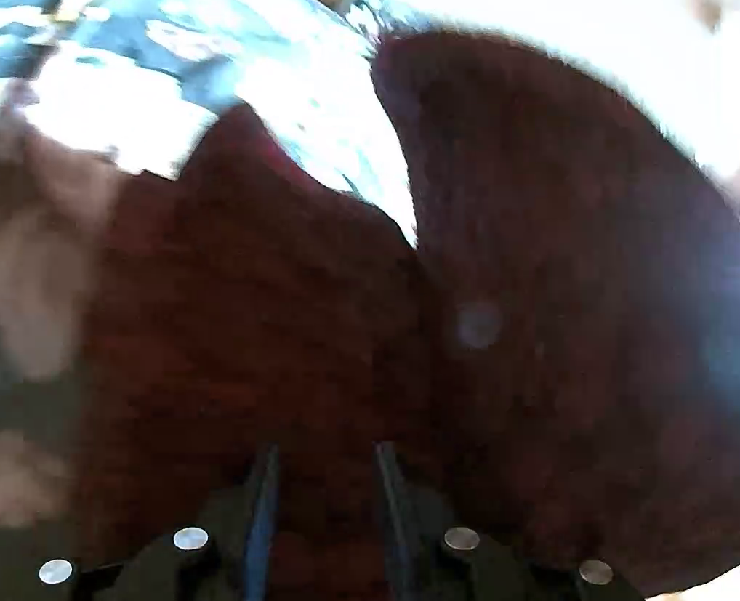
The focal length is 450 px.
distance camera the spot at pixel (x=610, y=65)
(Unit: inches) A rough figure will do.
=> The distance from the camera to the spot at pixel (x=610, y=65) is 62 in.
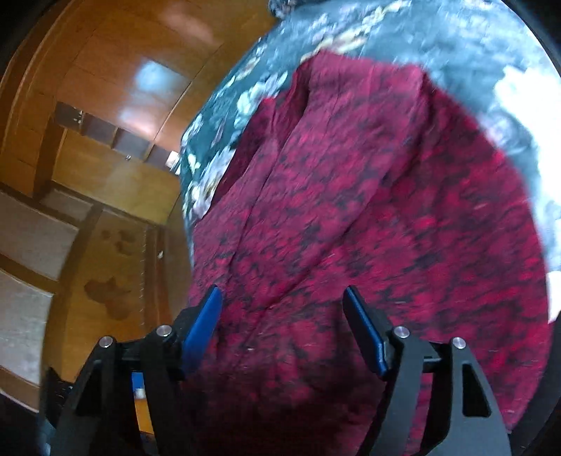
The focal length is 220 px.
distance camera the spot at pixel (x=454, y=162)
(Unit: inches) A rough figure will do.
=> The distance from the camera to the spot at pixel (x=454, y=162) is 4 in.
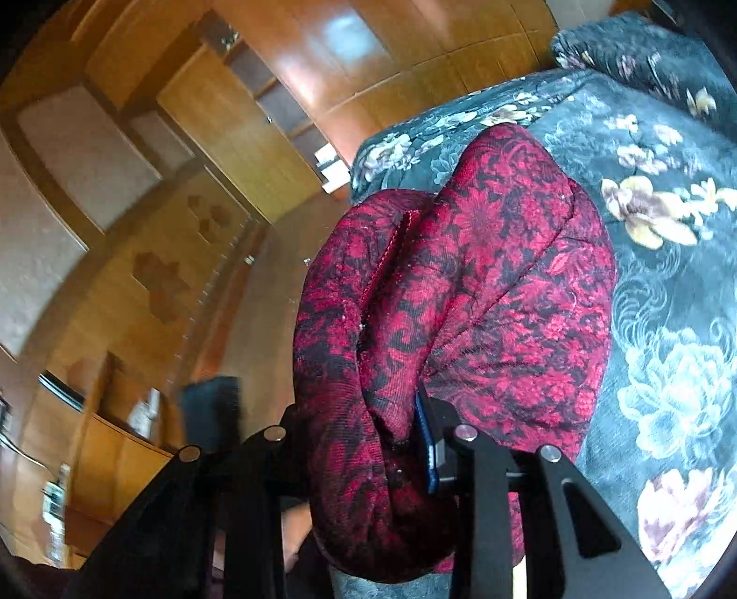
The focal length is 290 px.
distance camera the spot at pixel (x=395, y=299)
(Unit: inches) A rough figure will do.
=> The distance from the camera to the spot at pixel (x=395, y=299) is 4 in.
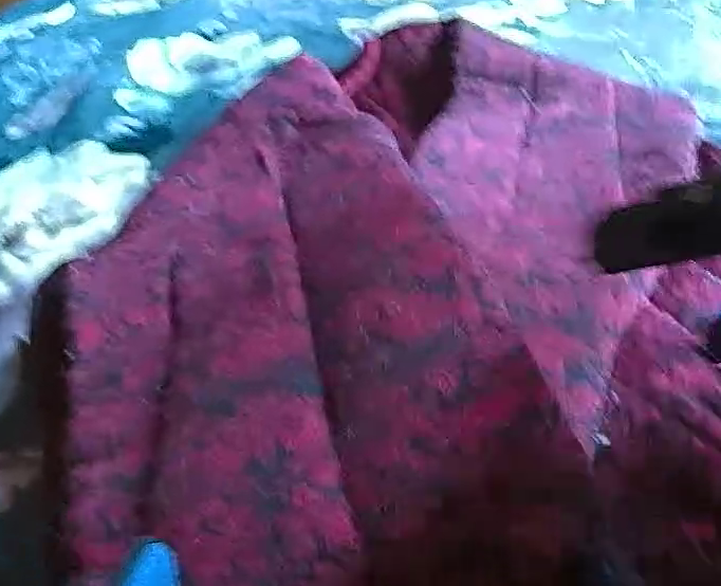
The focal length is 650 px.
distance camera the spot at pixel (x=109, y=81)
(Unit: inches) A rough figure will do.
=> The distance from the camera to the spot at pixel (x=109, y=81) is 21 in.
